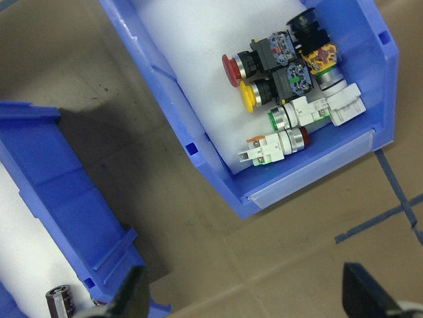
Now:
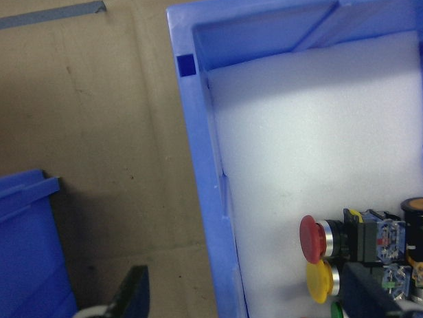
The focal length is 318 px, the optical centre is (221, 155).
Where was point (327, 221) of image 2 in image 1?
[238, 53]
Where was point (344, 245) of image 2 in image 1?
[251, 63]
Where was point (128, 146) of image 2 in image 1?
[95, 69]
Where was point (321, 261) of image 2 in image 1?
[241, 83]
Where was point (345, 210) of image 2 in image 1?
[250, 44]
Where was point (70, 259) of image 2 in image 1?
[87, 163]
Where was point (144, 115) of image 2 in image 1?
[97, 42]
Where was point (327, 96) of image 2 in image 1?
out of view
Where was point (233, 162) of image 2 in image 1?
[164, 44]
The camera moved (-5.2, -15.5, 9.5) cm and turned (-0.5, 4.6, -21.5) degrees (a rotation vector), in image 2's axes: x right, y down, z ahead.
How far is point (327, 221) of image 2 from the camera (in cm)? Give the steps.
Match in image 1: (238, 53)
Lens distortion: small
With the camera's turn undone = (238, 53) rotated by (0.5, -4.6, 21.5) degrees = (250, 59)
Disparity in y = 59 − 221 = -162 px
Pixels from centre = 59 − 155 = -96 px
Depth = (focal length × move down − pixels from centre × move ahead) / disparity = (318 × (-15.5) − (-96) × 9.5) / (-162) = (-4929 − (-912)) / (-162) = -4017 / (-162) = 24.8 cm
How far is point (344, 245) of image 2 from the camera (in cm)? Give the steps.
Match in image 1: (251, 63)
Lens distortion: small
With the camera's turn undone = (251, 63) rotated by (0.5, -4.6, 21.5) degrees = (258, 73)
Disparity in y = 73 − 245 = -172 px
Pixels from centre = 73 − 155 = -82 px
Depth = (focal length × move down − pixels from centre × move ahead) / disparity = (318 × (-15.5) − (-82) × 9.5) / (-172) = (-4929 − (-779)) / (-172) = -4150 / (-172) = 24.1 cm
